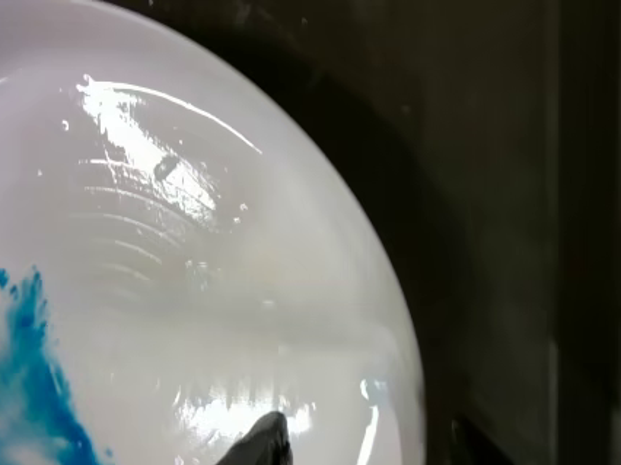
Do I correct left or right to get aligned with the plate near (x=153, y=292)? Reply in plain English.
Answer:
It's left for the plate near (x=153, y=292).
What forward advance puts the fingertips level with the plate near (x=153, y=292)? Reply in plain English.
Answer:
4.6 cm.
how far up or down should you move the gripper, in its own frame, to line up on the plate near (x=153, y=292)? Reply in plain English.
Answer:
Target offset 0.7 cm up.
